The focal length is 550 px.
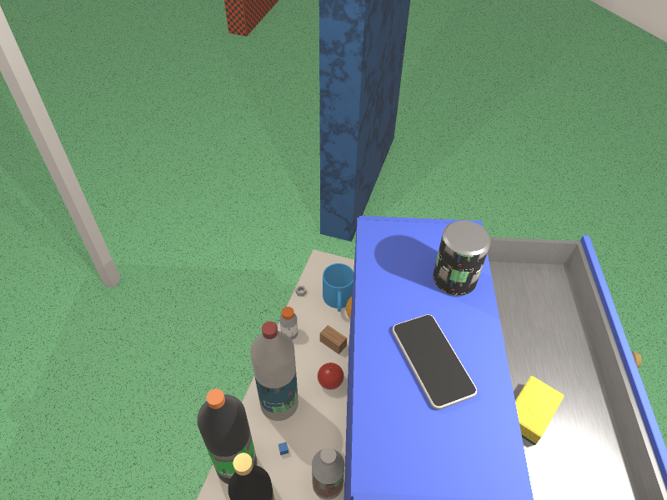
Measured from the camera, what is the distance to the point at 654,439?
0.765 metres

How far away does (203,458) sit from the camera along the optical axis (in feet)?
6.058

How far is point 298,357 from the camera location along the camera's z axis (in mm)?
1346

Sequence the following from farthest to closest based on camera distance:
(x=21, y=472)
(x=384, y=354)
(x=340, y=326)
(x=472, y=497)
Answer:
1. (x=21, y=472)
2. (x=340, y=326)
3. (x=384, y=354)
4. (x=472, y=497)

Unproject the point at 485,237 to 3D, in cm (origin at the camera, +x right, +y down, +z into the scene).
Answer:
(23.6, -2.0, 84.8)

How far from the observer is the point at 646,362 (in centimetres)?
211.8

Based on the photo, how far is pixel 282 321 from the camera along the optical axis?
4.369 feet

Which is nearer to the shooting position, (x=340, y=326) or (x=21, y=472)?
(x=340, y=326)

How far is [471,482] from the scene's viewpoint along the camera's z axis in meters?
0.709

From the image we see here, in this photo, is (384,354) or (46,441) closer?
(384,354)

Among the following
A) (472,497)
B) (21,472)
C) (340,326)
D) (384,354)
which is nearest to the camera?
(472,497)

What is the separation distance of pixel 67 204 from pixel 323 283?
110.9 centimetres

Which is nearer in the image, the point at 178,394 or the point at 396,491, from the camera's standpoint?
the point at 396,491

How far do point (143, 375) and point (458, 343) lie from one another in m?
1.537

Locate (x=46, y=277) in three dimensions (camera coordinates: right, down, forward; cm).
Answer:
(-123.4, 11.6, 235.3)

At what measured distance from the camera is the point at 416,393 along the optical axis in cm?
79.1

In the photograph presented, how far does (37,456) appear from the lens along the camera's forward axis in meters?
1.844

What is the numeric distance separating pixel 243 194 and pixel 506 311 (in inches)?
75.60

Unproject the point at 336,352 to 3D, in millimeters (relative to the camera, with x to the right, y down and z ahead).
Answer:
(7, 252, 1354)

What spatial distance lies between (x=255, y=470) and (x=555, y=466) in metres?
0.482

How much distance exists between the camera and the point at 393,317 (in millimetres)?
879

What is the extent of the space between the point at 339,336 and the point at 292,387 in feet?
0.739

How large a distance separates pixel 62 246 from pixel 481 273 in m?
2.126
